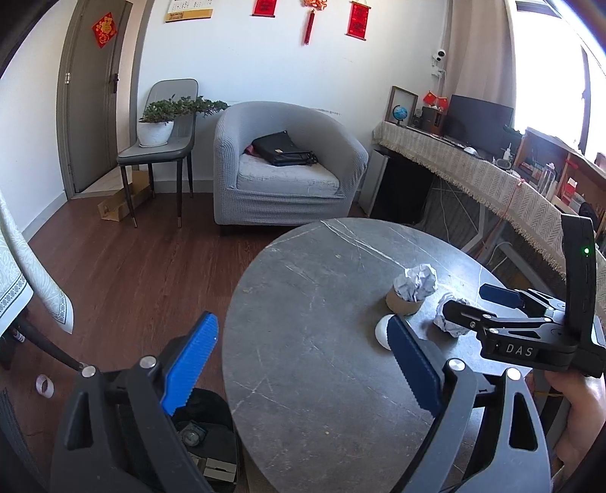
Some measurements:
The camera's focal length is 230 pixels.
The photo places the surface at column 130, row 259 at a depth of 90.1 cm.
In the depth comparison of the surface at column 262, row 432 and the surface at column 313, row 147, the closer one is the surface at column 262, row 432.
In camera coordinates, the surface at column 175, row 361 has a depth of 7.3 cm.
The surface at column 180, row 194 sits 108.1 cm from the camera.
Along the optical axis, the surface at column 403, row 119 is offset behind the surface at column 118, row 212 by 30.1 cm.
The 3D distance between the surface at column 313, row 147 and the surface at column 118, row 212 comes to 125.4 cm.
